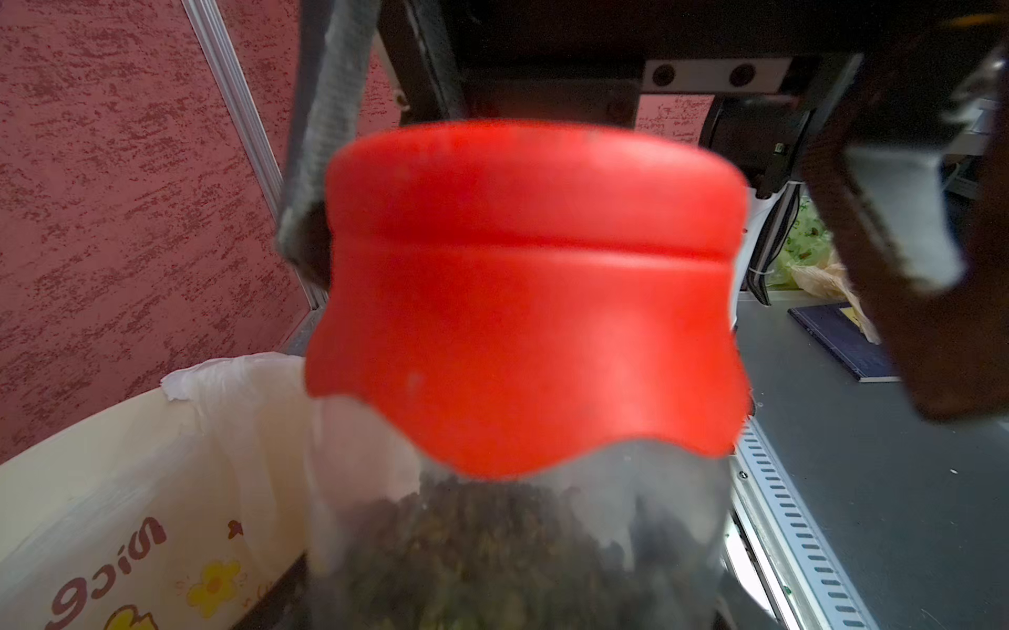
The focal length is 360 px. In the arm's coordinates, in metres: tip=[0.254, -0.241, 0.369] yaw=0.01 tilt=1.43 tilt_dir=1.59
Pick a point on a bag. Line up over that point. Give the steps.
Bag: pixel (163, 552)
Going straight down, the gripper lands: below the picture
Error right in the picture ≈ -0.249 m
Error up in the picture ≈ 0.063 m
Picture right, in the arm's axes = (cos(yaw), sin(yaw)) = (cos(0.01), sin(0.01)) = (1.000, 0.010)
Picture up, in the arm's axes = (-sin(yaw), cos(yaw)) = (-0.010, 1.000)
Move = error right * picture right + error up * picture up = -0.249 * (1.000, 0.010) + 0.063 * (-0.010, 1.000) = (-0.250, 0.061) m
Target = tip + move = (0.254, -0.241) + (-0.250, 0.061) = (0.004, -0.180) m
Distance to move = sqrt((-0.250)^2 + 0.061^2) = 0.257 m
Lined up before the move (within 0.02 m)? 0.257 >= 0.02, so no
